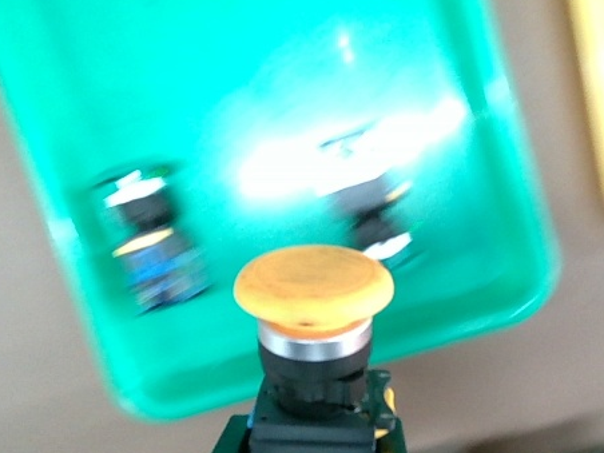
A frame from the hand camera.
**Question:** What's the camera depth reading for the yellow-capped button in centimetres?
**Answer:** 13.0

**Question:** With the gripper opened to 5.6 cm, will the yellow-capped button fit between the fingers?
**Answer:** Yes

